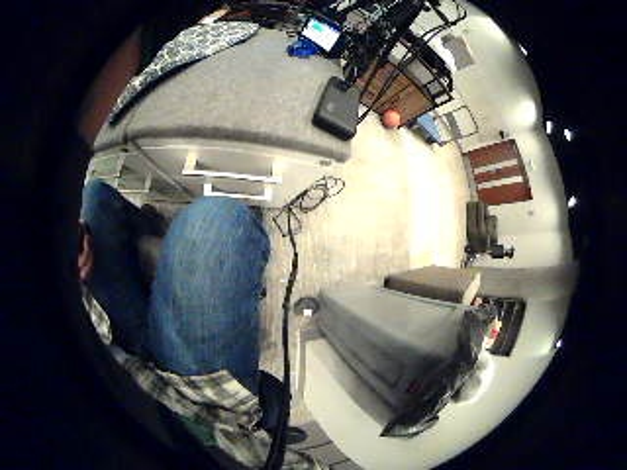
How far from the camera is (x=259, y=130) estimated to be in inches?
6.42

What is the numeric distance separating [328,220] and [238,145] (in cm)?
74.1

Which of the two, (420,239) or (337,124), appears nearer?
(337,124)

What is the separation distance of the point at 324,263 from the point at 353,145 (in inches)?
32.79

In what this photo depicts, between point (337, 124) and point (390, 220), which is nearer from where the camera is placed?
point (337, 124)

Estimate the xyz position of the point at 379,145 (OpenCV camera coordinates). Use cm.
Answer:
(48.7, -64.6, 103.7)

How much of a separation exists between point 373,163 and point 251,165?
39.86 inches

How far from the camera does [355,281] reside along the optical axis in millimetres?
920

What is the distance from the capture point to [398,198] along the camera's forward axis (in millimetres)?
1075

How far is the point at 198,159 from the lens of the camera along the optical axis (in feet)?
0.564

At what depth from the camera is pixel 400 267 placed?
1053 millimetres

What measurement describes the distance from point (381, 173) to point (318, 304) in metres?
0.995

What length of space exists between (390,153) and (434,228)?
2.788 feet

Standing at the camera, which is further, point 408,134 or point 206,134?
point 408,134

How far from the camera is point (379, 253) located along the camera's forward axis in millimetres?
985

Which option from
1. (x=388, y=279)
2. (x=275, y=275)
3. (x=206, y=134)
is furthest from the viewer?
(x=388, y=279)

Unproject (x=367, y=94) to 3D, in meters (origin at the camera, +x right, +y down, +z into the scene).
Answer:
(0.370, -0.993, 0.835)

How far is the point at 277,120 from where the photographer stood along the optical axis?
0.174 m

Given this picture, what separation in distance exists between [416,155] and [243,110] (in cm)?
159.4

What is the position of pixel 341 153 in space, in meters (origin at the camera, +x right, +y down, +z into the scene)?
(0.036, -0.112, 0.211)

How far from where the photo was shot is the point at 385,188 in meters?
1.023

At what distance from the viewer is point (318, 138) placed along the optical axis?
0.197 meters

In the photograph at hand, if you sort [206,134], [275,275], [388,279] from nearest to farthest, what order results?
[206,134], [275,275], [388,279]
